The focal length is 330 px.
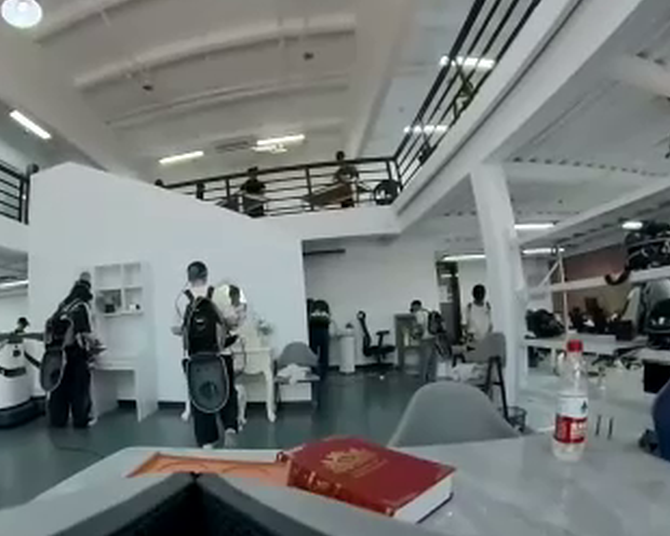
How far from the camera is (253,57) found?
5.61 meters

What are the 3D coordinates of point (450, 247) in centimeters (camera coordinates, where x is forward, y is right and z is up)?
(625.1, 208.5, 38.0)

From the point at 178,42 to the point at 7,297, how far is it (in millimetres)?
5841

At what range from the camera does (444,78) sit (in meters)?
3.87

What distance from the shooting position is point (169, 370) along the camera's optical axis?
3.37m

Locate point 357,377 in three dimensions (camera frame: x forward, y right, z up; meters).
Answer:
(5.290, 0.425, -1.727)

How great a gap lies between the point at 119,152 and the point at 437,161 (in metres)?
6.49

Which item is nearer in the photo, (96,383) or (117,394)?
(96,383)

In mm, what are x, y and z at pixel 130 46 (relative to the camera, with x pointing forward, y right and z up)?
(4548, -3196, 4149)

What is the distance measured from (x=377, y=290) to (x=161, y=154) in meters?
5.93

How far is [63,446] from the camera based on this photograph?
1860 millimetres

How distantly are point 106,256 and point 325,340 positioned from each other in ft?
10.87

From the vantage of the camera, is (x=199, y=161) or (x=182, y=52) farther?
(x=199, y=161)

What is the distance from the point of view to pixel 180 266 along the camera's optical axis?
11.628 feet

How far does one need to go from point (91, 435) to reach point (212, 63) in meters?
6.42

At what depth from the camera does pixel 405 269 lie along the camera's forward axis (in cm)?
606.3

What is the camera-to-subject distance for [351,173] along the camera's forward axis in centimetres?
599.4

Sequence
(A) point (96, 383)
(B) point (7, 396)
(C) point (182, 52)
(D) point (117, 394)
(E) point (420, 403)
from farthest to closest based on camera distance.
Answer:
(C) point (182, 52), (D) point (117, 394), (A) point (96, 383), (B) point (7, 396), (E) point (420, 403)

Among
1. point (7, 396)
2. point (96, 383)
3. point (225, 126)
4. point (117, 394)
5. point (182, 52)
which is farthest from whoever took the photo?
point (225, 126)

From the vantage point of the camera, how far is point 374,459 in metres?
0.56

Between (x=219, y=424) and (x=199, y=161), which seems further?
(x=199, y=161)

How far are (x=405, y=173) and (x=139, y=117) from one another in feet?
18.03

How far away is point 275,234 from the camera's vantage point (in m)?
3.81
